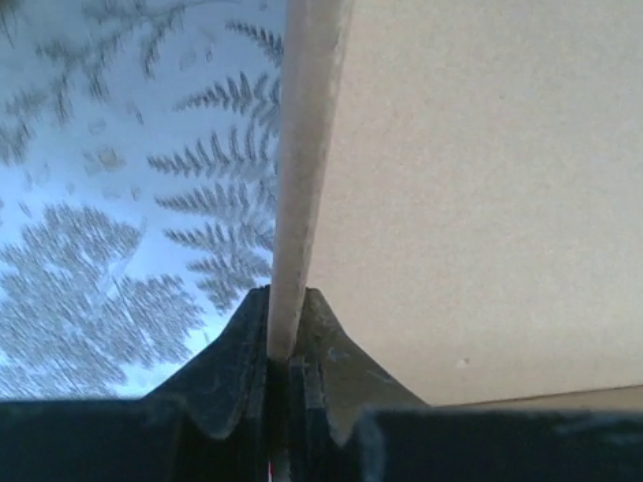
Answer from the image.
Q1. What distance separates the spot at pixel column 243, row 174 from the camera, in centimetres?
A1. 27.4 cm

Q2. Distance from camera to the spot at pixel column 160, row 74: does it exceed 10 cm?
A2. Yes

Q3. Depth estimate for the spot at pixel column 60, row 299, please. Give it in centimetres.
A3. 29.5 cm

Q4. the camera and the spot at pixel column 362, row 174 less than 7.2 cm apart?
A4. No

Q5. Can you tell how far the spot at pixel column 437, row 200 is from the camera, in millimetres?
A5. 158 mm

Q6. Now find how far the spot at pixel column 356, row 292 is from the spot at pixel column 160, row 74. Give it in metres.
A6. 0.141 m

